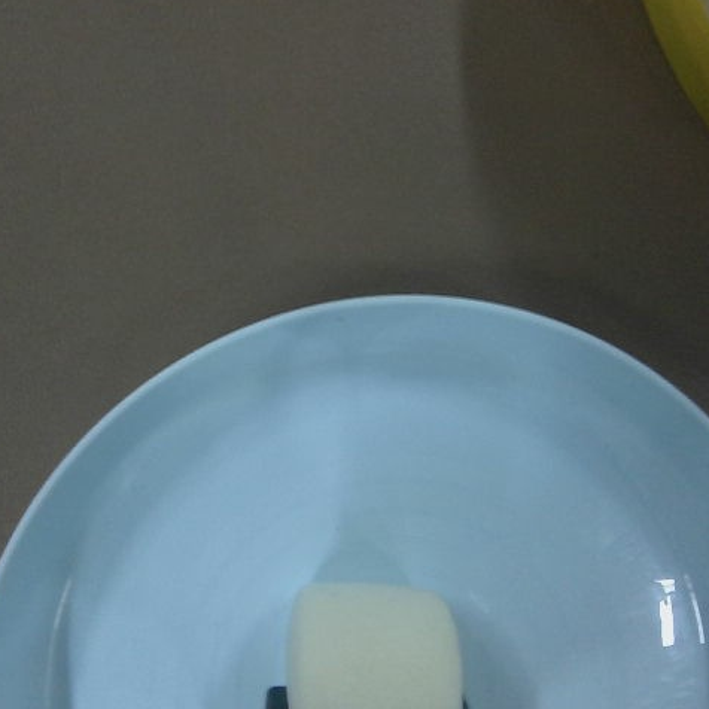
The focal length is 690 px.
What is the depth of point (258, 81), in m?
0.166
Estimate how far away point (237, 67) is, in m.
0.165
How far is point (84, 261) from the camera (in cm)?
16.3
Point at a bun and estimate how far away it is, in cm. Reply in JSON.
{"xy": [374, 648], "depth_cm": 12.4}
